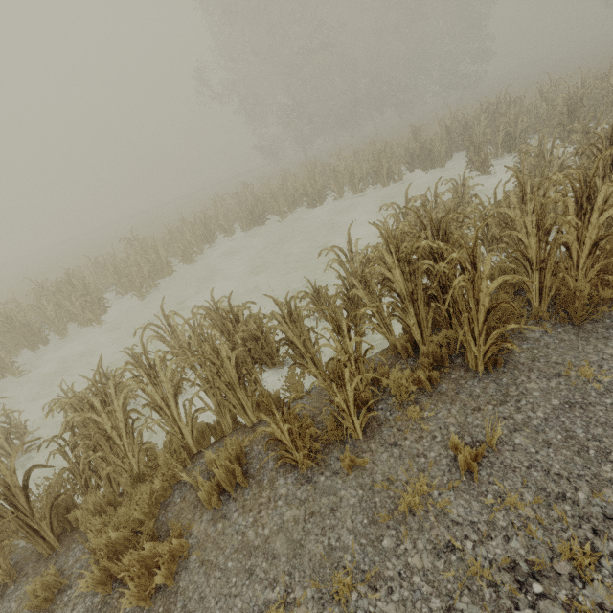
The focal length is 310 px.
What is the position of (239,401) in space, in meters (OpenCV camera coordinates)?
(-0.94, 1.35, 4.34)

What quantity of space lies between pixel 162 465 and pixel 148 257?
11.2m

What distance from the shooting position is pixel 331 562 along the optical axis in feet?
8.68

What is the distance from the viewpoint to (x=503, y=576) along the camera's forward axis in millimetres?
2248

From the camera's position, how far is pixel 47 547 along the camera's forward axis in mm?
3580

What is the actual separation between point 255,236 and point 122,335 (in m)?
8.26

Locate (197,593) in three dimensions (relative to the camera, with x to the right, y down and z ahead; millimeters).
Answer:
(-984, 2596, 2773)

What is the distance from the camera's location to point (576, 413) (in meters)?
3.04

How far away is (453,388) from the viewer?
373 cm

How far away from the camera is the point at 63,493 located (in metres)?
3.68

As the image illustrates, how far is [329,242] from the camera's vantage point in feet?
39.2

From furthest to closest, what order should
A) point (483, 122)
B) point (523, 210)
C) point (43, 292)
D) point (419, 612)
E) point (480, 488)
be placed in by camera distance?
point (483, 122)
point (43, 292)
point (523, 210)
point (480, 488)
point (419, 612)

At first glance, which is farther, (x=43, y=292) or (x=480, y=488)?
(x=43, y=292)

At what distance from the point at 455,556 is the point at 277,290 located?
8.01 m

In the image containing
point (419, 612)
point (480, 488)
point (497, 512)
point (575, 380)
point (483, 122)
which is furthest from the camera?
point (483, 122)

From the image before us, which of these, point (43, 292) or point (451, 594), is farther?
point (43, 292)

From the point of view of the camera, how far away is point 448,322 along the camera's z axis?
4285mm

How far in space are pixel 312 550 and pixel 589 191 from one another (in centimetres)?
473

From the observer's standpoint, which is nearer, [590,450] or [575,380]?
[590,450]

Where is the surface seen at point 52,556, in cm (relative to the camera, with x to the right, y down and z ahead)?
(-296, 290, 357)

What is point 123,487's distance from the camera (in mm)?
4121
